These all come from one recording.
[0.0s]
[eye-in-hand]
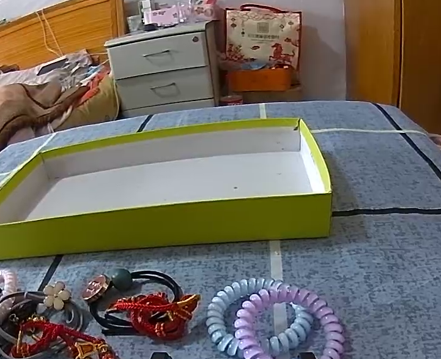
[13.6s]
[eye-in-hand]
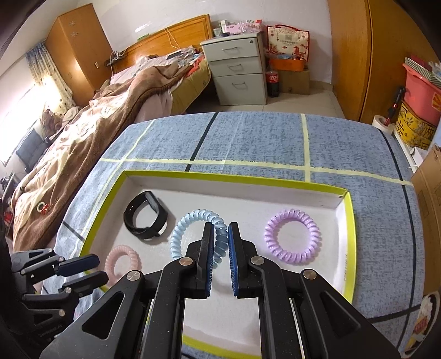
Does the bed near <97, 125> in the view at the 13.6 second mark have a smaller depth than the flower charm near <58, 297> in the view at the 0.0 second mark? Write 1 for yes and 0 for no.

0

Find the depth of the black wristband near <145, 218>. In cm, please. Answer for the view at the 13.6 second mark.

20

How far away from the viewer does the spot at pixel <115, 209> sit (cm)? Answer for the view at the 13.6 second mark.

21

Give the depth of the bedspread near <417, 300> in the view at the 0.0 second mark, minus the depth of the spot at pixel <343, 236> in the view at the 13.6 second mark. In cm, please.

6

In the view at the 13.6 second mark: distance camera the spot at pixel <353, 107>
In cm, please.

71

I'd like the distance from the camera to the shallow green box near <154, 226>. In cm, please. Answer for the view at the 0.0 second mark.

24

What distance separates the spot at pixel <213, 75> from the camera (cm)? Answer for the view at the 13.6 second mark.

108

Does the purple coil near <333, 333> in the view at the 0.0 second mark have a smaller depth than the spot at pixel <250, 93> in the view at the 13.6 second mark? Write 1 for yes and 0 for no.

1

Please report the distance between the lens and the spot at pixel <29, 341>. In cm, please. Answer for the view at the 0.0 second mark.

17

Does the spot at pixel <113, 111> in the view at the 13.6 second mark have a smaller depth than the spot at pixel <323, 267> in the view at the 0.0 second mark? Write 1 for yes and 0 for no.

0

